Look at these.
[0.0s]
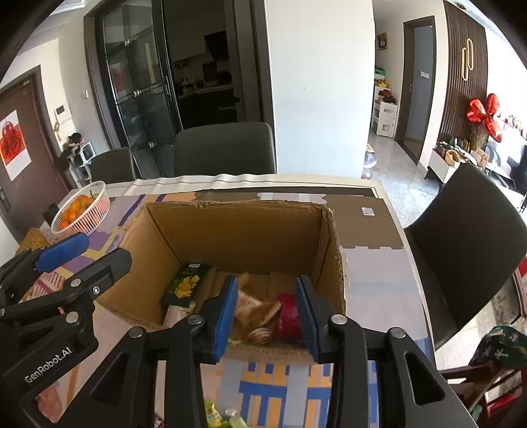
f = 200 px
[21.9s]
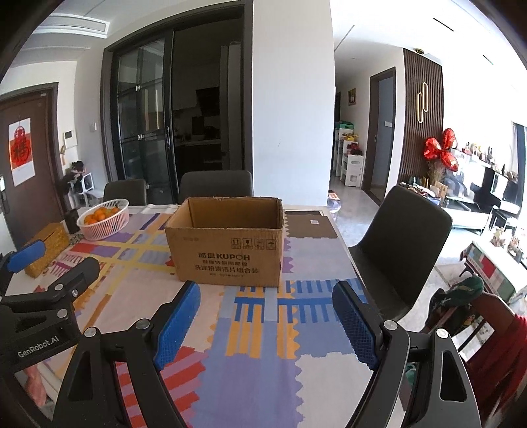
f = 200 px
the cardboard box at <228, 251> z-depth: 14.8 in.
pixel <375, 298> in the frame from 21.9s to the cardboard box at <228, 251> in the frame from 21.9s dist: 23.7 in.
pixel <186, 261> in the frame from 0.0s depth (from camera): 12.5 in.
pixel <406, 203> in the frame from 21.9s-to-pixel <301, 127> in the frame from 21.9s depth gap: 26.0 in.
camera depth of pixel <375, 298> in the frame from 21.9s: 25.7 in.
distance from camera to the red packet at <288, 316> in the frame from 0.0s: 9.2 in.
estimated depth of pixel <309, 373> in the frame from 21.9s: 10.0 in.
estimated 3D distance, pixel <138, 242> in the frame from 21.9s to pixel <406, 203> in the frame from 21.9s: 39.6 in.
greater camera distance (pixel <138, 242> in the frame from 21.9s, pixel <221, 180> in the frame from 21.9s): Pixel <221, 180> in the frame from 21.9s.
